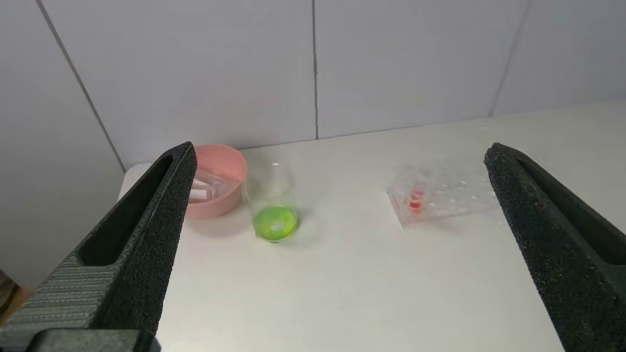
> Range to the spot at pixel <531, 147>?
74.8 centimetres
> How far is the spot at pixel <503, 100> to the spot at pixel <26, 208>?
107.3 centimetres
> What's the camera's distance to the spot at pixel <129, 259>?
7.7 centimetres
